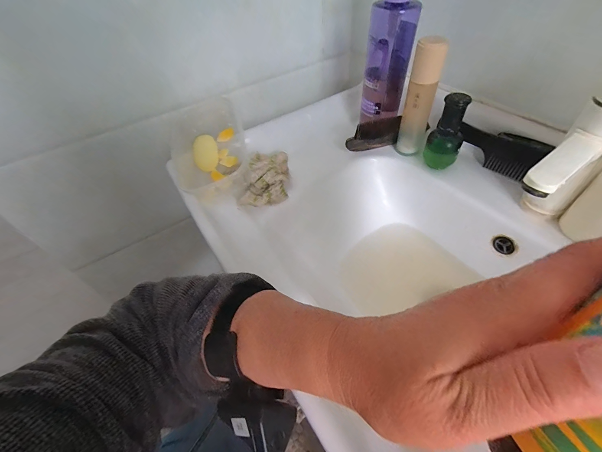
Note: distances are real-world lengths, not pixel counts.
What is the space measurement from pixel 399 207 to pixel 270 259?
0.245 metres

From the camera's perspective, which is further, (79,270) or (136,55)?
(79,270)

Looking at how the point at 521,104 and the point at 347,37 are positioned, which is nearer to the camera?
the point at 521,104

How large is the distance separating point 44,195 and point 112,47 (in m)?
0.289

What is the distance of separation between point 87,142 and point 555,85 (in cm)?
71.7

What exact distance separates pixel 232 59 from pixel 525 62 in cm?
47.4

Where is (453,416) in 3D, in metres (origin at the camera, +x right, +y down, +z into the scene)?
(0.057, 0.071, 0.103)

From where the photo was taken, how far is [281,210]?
1.400 ft

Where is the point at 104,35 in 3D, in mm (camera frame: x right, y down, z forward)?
(-215, -209, 302)

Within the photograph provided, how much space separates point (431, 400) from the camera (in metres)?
0.107

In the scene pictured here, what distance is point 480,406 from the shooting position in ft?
0.321

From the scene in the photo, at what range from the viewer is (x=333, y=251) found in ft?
1.556

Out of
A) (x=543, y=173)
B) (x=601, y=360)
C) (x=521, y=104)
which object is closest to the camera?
(x=601, y=360)

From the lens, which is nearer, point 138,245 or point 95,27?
point 95,27

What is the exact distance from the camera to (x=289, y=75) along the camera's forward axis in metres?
0.572

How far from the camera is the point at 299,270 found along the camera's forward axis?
449 millimetres

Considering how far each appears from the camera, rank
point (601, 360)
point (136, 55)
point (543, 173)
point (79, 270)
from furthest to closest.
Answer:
point (79, 270), point (136, 55), point (543, 173), point (601, 360)

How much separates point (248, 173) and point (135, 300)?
23.9 centimetres

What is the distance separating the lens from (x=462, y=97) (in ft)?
1.228

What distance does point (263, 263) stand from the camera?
41.8cm

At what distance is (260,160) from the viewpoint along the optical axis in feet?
1.439

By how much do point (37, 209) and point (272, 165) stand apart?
1.340 ft

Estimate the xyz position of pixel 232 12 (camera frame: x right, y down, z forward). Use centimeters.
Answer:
(-11.4, -35.5, 45.9)
